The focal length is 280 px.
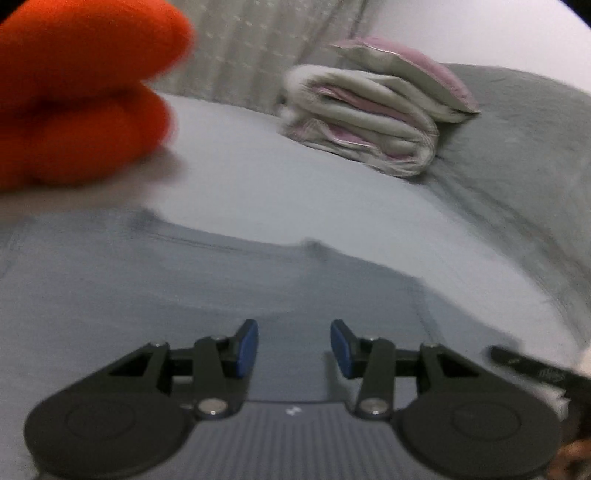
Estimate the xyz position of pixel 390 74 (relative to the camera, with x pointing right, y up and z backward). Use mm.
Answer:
(300, 604, -700)

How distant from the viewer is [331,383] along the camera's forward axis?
0.143 meters

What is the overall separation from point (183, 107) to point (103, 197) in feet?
2.207

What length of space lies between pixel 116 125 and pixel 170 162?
11.0cm

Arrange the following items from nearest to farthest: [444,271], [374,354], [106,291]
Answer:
[374,354] < [106,291] < [444,271]

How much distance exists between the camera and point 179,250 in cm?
18.8

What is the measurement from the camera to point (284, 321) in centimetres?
16.9

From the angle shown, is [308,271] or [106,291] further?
[308,271]

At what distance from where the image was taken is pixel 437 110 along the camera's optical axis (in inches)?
28.98

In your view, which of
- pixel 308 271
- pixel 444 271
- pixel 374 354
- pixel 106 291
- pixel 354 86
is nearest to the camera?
pixel 374 354

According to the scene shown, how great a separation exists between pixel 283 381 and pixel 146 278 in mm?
102

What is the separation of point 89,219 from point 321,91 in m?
0.674

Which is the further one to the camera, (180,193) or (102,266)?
(180,193)

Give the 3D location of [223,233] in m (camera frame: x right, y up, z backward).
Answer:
(-0.062, 0.026, -0.230)

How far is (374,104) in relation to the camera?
69.4 centimetres

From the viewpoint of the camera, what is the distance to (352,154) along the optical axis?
75.0 cm

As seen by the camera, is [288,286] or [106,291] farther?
[288,286]

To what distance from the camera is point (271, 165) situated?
44.7 cm

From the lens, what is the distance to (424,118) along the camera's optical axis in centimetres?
72.7

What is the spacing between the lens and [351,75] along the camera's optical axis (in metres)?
0.638

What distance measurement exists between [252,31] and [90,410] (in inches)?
85.83

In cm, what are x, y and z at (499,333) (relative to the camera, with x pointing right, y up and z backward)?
(23.4, -8.0, -25.1)

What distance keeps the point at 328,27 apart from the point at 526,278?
211.1cm
